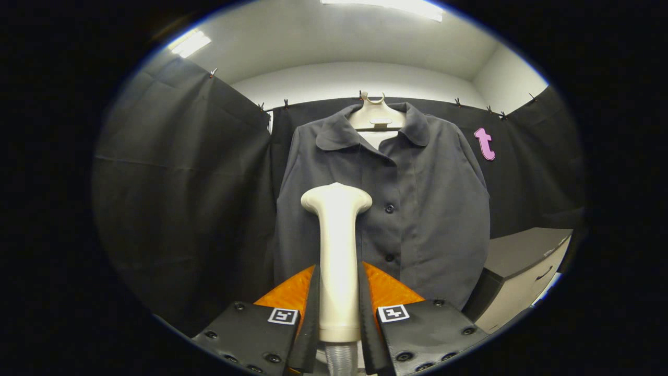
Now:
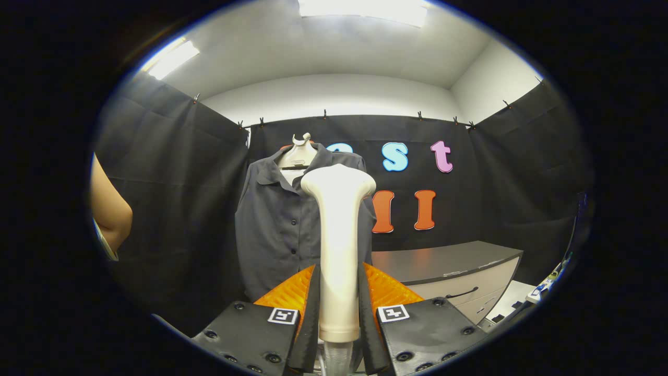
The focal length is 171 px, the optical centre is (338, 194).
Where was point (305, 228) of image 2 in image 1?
[410, 218]
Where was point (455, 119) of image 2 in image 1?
[488, 108]
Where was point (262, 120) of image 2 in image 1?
[286, 102]
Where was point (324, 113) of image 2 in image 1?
[360, 94]
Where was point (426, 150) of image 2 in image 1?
[470, 136]
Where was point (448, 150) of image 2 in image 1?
[489, 138]
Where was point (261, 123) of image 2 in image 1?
[286, 105]
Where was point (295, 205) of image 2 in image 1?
[389, 181]
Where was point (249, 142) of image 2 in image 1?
[271, 127]
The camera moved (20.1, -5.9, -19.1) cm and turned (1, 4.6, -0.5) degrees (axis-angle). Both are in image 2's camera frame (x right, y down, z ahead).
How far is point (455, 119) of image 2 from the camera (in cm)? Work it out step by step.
In image 1: (488, 108)
Lens distortion: too large to triangulate
Depth: about 118.1 cm
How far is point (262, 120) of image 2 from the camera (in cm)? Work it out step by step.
In image 1: (286, 102)
Lens distortion: too large to triangulate
Depth: about 135.4 cm
